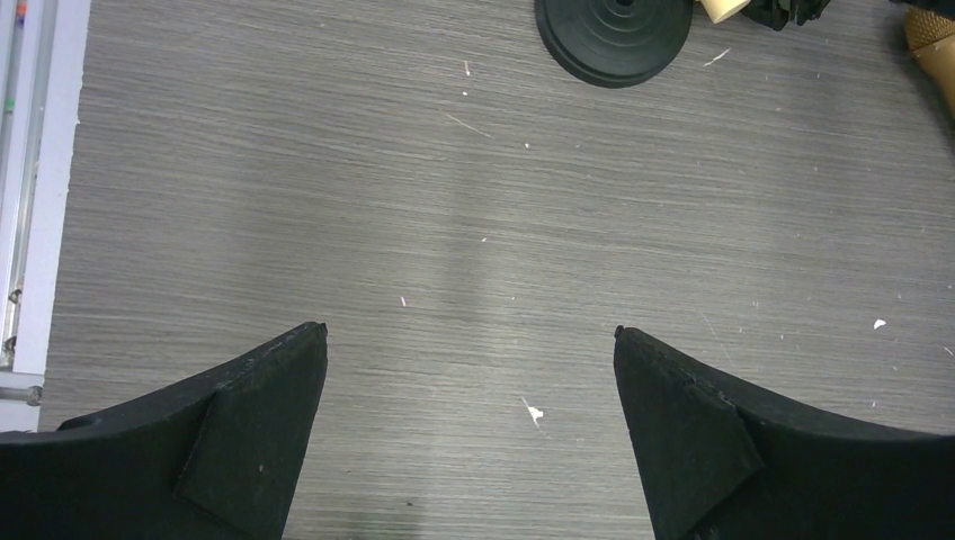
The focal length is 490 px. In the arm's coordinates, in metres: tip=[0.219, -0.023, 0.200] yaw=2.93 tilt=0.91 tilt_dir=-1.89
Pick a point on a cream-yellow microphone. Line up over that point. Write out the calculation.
Cream-yellow microphone: pixel (929, 28)
Where the gripper would land: (437, 307)
Error right in the picture ≈ 0.346 m
Error up in the picture ≈ 0.197 m
Picture right, in the arm's axes = (cos(yaw), sin(yaw)) = (cos(2.93), sin(2.93)) = (-0.978, 0.210)
Picture up, in the arm's axes = (-sin(yaw), cos(yaw)) = (-0.210, -0.978)
Move = error right * picture right + error up * picture up = 0.346 * (-0.978, 0.210) + 0.197 * (-0.210, -0.978) = (-0.380, -0.120) m
New position = tip + move = (0.219, -0.023) + (-0.380, -0.120) = (-0.161, -0.143) m
Length of the move = sqrt((-0.380)^2 + (-0.120)^2) = 0.398 m
Lined up already (within 0.02 m)? 0.398 >= 0.02, so no
